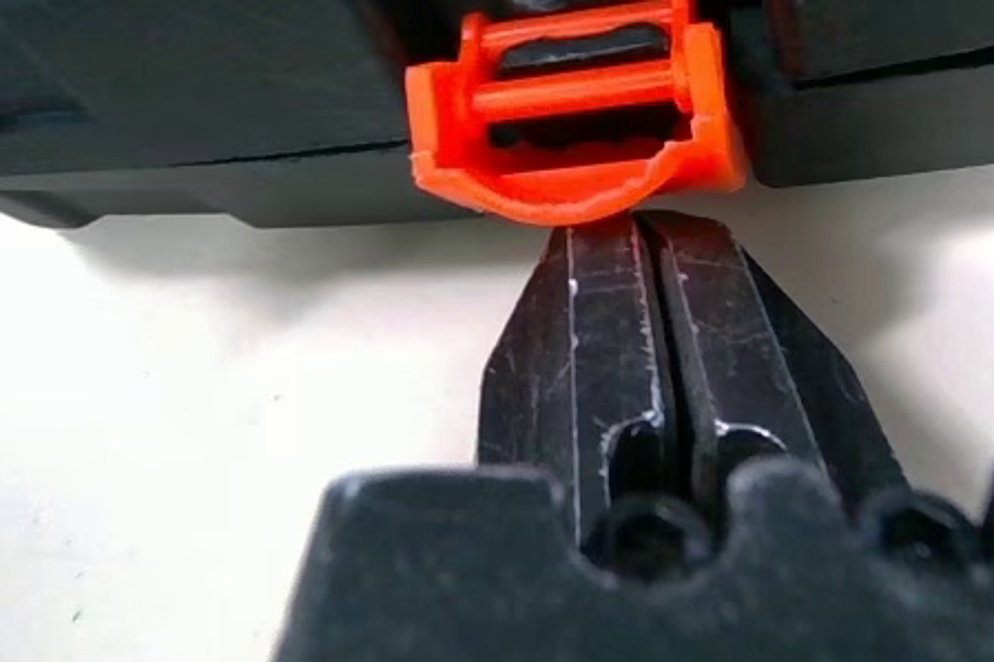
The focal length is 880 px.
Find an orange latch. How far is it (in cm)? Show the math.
Pixel: (576, 114)
Opposite edges: (412, 136), (725, 88)
Apparent size = sqrt((725 - 412)^2 + (136 - 88)^2) = 317 px
Real size: about 2.7 cm
Distance from the camera = focal length * real size / apparent size = 880 * 2.7 / 317 = 7.5 cm
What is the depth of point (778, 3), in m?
0.075
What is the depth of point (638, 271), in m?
0.076
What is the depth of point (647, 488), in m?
0.062
